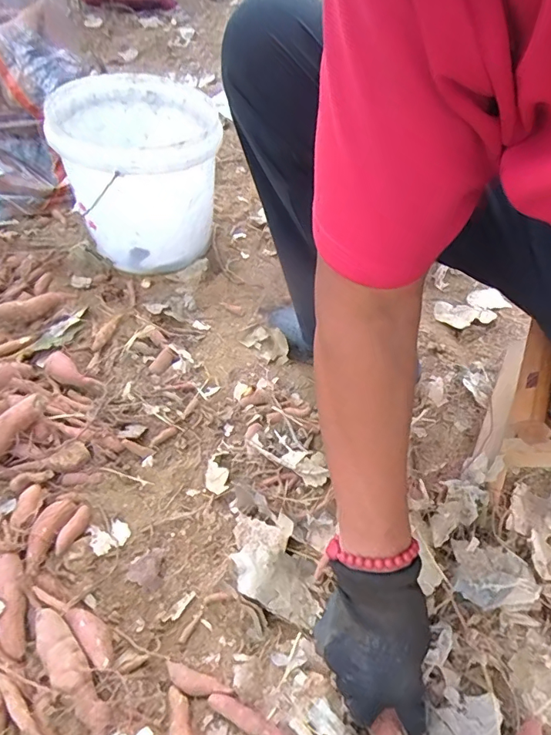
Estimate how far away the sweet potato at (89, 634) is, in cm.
43.4
